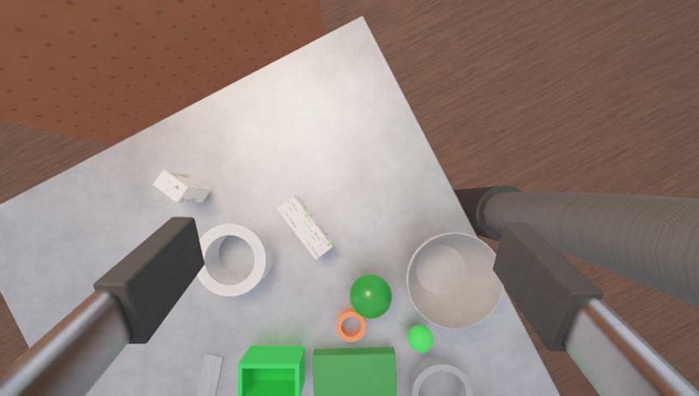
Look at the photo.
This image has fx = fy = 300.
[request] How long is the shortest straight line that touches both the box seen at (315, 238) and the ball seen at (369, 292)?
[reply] 2.5 in
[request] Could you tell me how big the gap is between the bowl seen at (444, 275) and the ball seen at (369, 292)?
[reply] 1.1 in
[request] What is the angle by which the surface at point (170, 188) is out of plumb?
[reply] 90 deg
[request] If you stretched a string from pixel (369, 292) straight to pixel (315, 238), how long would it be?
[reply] 4.4 in
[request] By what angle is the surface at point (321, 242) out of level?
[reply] 0 deg
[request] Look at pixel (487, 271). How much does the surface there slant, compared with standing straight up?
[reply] 21 deg
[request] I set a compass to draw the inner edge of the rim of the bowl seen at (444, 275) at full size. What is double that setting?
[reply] 5.2 in
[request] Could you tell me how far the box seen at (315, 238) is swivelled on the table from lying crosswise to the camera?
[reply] 53 deg
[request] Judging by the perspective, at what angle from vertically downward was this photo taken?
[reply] 0 deg
